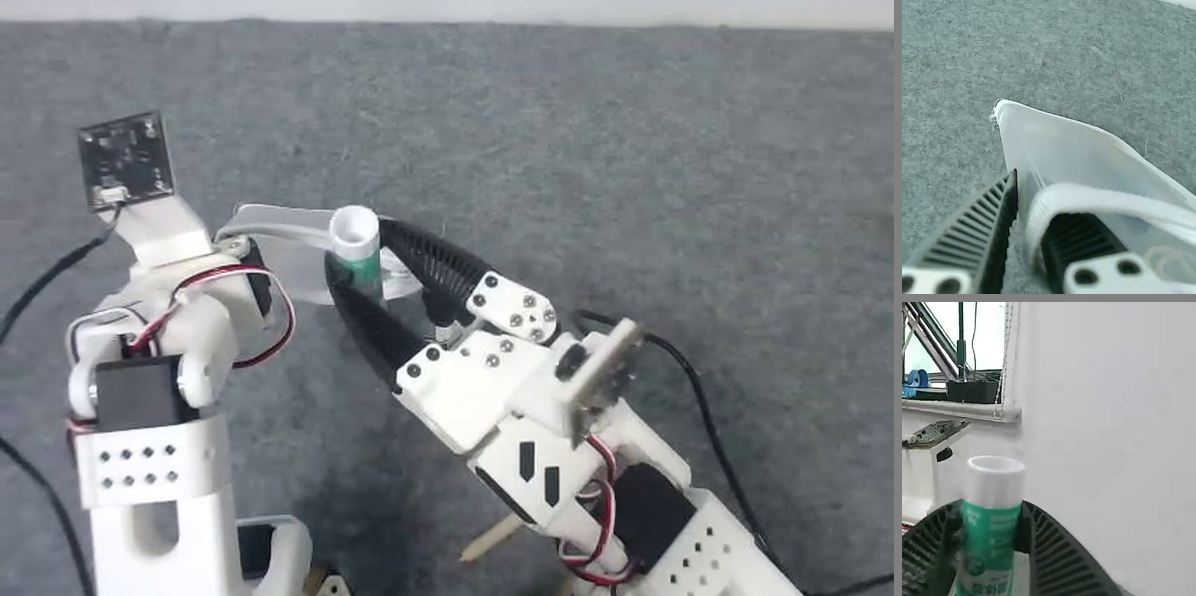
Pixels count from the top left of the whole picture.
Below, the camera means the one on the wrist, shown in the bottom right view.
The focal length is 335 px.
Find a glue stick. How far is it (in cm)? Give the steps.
Location: (988, 544)
Endpoints: (965, 535), (1014, 541)
Span in the image = √((1014 - 965)² + (541 - 535)²) = 49 px
Real span ≈ 1.7 cm
Distance from the camera = focal length · real span / span in the image = 335 · 1.7 / 49 = 11.6 cm
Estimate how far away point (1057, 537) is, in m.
0.104
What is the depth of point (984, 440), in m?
0.779
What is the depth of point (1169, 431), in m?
0.466
